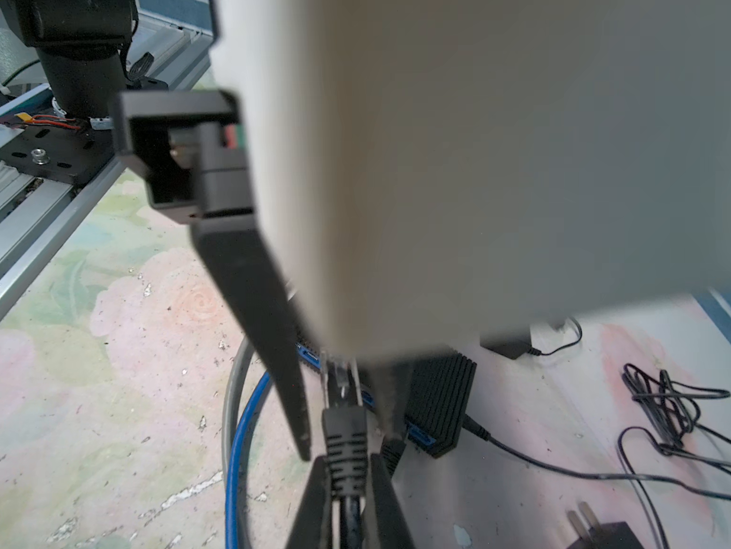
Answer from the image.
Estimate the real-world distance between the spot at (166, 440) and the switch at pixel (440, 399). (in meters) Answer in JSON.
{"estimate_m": 0.173}

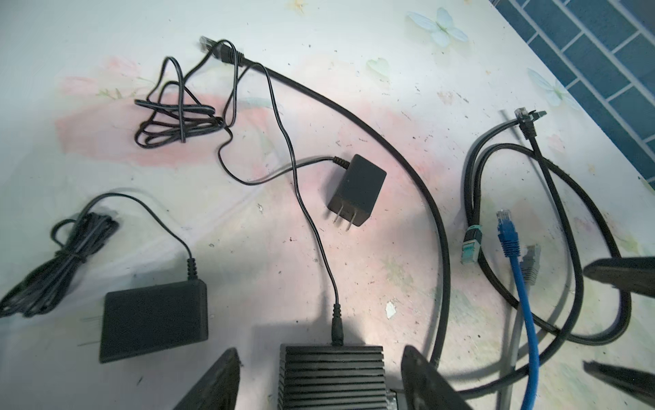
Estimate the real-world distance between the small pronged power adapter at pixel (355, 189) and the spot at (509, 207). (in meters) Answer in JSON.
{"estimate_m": 0.216}

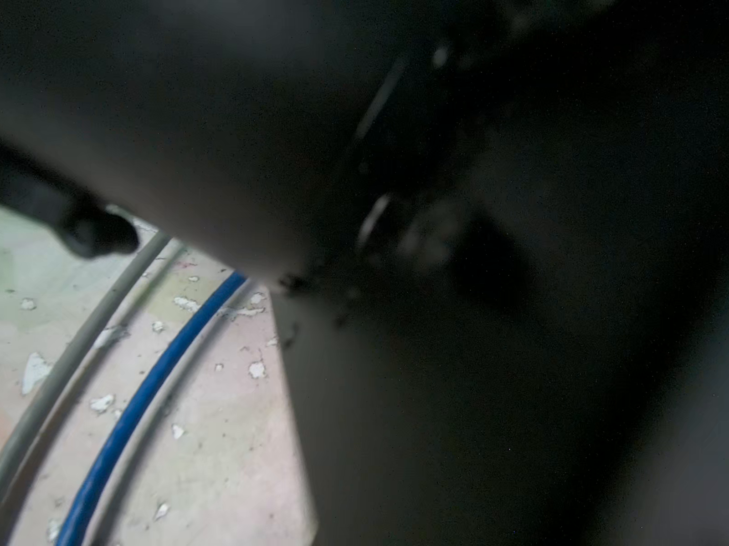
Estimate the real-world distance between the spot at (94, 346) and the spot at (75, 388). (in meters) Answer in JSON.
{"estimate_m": 0.016}

